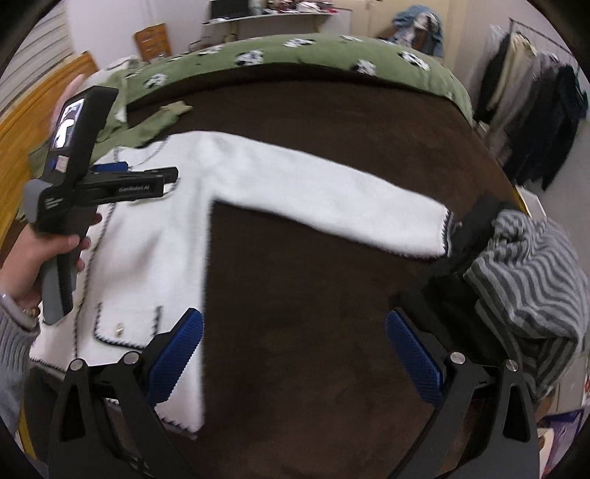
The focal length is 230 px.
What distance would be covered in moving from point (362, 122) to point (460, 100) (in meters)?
0.538

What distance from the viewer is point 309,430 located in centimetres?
18.2

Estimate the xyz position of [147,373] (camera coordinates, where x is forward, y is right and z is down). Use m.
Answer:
(0.059, -0.052, 0.045)

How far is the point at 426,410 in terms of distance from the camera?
182mm

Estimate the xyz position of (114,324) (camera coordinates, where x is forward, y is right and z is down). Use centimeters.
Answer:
(22.2, -24.0, 10.4)

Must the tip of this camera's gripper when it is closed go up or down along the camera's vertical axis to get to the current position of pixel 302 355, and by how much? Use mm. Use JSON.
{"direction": "down", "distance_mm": 82}

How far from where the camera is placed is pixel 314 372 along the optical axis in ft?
0.714

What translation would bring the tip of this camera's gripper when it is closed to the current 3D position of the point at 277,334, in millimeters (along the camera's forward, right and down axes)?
(111, -18, 61)

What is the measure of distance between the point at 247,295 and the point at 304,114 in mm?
453

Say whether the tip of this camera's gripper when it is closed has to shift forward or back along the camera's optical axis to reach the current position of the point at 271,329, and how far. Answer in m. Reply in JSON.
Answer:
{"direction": "forward", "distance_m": 0.114}

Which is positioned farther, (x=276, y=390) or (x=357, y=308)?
(x=357, y=308)

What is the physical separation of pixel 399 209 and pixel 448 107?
24.17 inches

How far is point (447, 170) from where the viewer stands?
38.0cm

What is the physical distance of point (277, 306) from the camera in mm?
258

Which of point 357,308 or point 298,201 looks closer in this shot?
point 357,308

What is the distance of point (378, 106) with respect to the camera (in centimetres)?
52.0

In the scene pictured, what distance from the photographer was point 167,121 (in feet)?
1.643

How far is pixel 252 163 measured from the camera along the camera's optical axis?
378 mm

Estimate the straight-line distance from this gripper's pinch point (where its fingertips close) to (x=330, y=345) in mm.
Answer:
134

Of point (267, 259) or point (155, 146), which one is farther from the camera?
point (155, 146)

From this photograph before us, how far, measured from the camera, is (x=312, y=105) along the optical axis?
20.41 inches

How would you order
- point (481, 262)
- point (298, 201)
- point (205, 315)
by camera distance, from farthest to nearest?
point (298, 201) > point (205, 315) > point (481, 262)

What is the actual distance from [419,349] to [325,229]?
0.242 meters

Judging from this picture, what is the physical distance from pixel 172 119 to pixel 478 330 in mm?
795

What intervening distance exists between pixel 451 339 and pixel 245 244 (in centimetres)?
29.1

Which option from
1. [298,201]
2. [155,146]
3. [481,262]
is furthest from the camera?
[155,146]

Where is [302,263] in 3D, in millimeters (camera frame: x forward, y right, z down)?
(286, 12, 21)
